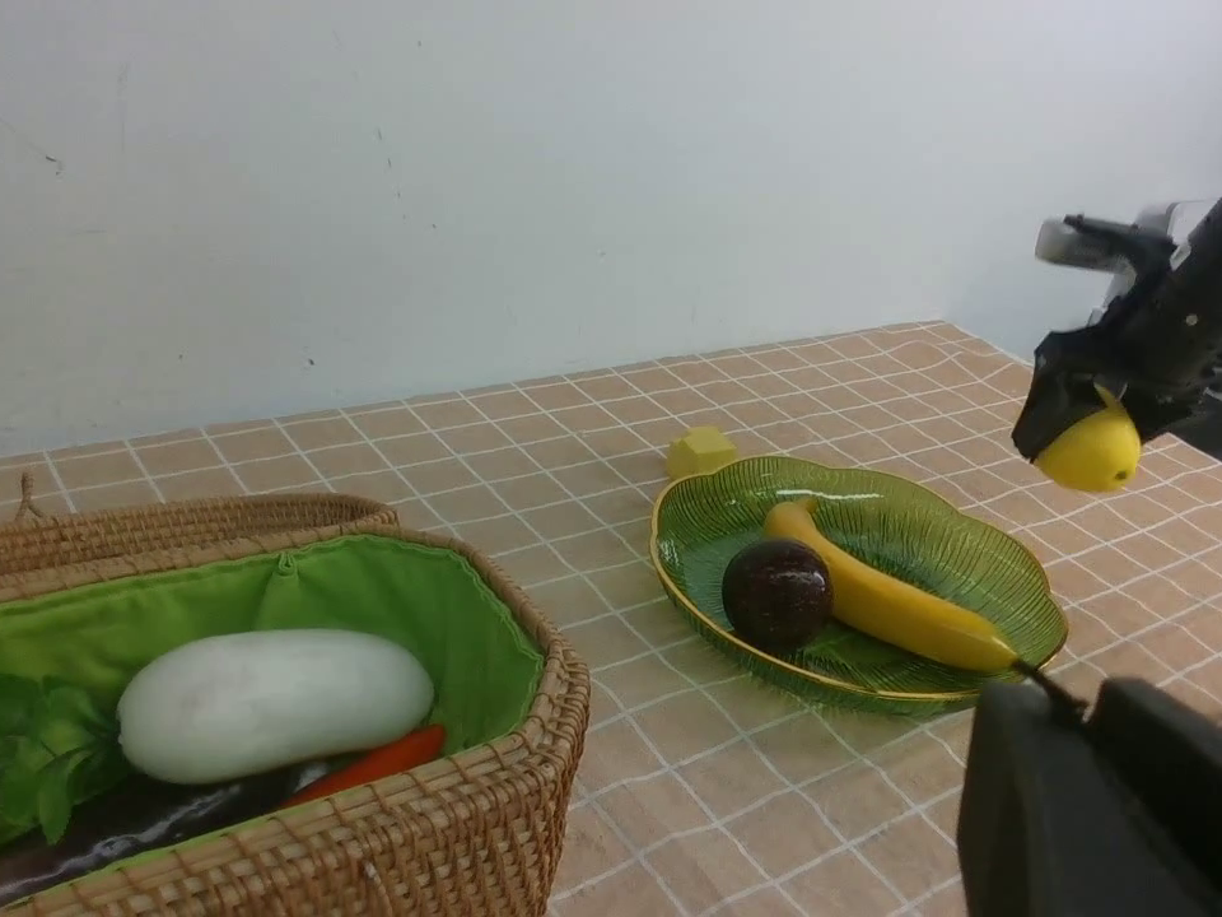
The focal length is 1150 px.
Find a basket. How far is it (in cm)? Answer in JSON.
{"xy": [438, 838], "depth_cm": 36.2}
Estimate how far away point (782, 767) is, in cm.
60.1
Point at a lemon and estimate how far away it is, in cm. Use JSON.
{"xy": [1088, 460], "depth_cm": 69.3}
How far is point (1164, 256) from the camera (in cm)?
62.9
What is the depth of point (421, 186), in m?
0.84
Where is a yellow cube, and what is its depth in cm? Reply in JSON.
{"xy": [703, 450], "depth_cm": 80.9}
